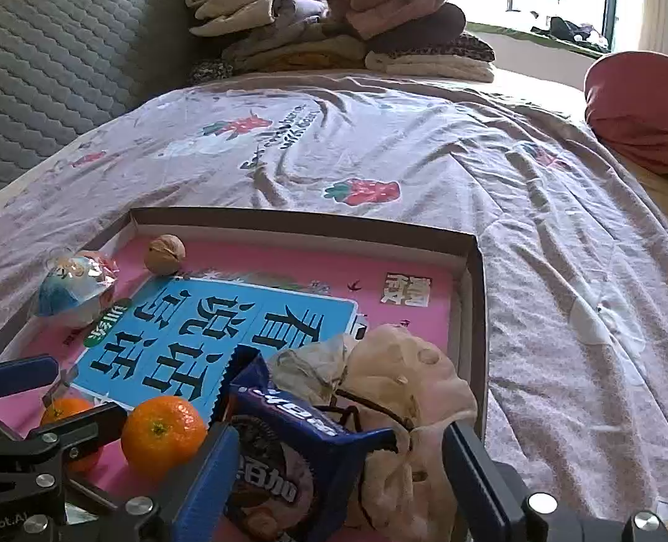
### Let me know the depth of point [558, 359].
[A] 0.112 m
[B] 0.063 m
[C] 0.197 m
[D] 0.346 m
C

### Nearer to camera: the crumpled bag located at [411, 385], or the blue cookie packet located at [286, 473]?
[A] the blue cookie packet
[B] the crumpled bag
A

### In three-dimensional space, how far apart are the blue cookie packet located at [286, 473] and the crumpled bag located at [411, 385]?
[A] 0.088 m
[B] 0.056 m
B

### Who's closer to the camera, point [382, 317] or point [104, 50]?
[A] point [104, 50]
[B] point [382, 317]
B

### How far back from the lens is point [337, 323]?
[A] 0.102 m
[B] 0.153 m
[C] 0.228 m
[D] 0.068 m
C

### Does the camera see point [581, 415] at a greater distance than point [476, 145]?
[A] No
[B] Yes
A

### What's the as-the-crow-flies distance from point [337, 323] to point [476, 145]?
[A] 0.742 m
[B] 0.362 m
B

